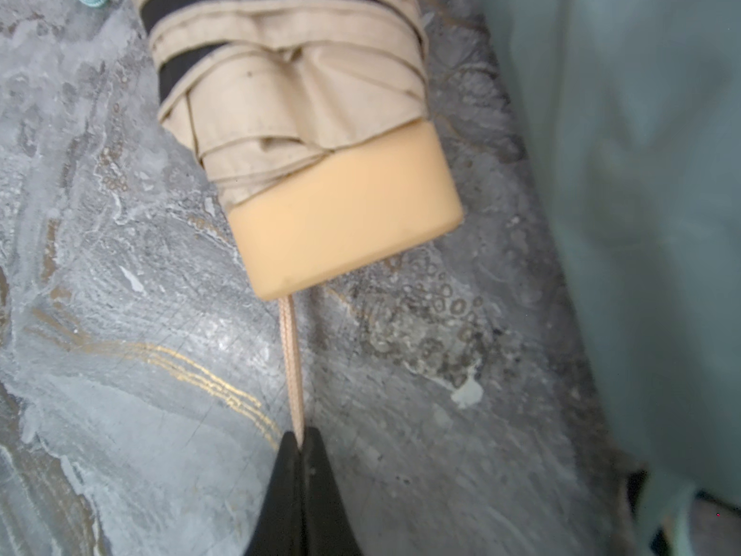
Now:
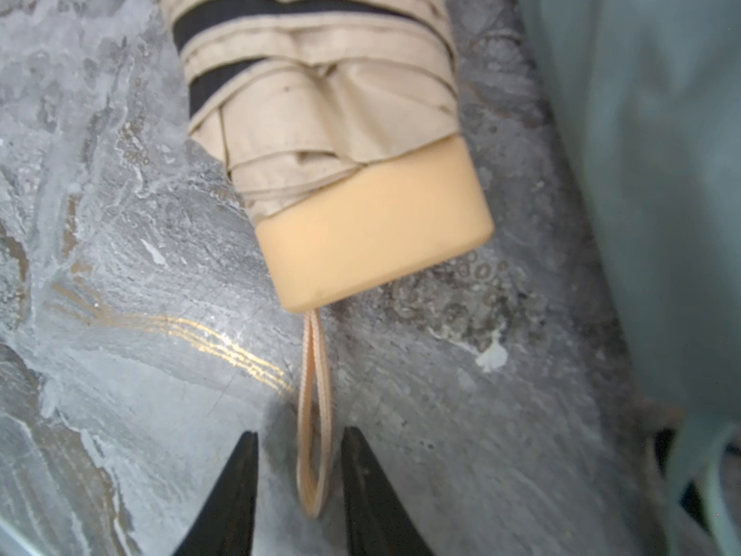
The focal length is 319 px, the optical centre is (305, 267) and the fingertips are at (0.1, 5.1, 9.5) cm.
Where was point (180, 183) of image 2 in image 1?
[158, 210]
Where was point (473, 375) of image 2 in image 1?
[448, 411]
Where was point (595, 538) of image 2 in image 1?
out of view
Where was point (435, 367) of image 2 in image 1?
[411, 402]
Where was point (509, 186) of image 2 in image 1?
[485, 221]
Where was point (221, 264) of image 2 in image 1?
[199, 293]
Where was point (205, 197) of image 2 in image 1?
[183, 225]
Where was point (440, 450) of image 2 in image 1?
[416, 486]
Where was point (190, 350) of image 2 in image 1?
[169, 379]
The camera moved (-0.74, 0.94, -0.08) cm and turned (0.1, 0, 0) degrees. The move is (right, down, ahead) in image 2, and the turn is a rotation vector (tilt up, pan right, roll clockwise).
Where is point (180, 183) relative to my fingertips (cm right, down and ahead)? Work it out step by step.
Same point in image 1: (158, 210)
Lens distortion: small
With the camera's turn undone = (158, 210) rotated by (-0.1, 0, 0) degrees = (158, 211)
Shift in y = 211 - 183 = 28 px
Pixels from centre = 211 - 267 = -56 px
Depth = (focal length · move down - pixels from centre · move ahead) / shift = (319 · 0.94 - (-56) · (-0.08)) / 28 = (299.86 - 4.48) / 28 = 295.38 / 28 = 10.5 cm
Right of the camera ≈ -4.1 cm
Down from the camera ≈ -2.6 cm
From the fingertips = (right, down, depth) - fingertips = (-4.1, -2.6, 10.5) - (0.1, 5.1, 9.5) = (-4.2, -7.7, 1.0) cm
Between the fingers? no
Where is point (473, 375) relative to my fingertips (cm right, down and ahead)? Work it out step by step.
Same point in image 1: (448, 411)
Lens distortion: small
With the camera's turn undone = (448, 411) rotated by (-0.1, 0, 0) degrees = (448, 412)
Shift in y = 412 - 375 = 37 px
Pixels from centre = 412 - 267 = 145 px
Depth = (focal length · move down - pixels from centre · move ahead) / shift = (319 · 0.94 - 145 · (-0.08)) / 37 = (299.86 - (-11.6)) / 37 = 311.46 / 37 = 8.4 cm
Right of the camera ≈ 4.5 cm
Down from the camera ≈ 2.7 cm
From the fingertips = (right, down, depth) - fingertips = (4.5, 2.7, 8.4) - (0.1, 5.1, 9.5) = (4.4, -2.4, -1.1) cm
Between the fingers? no
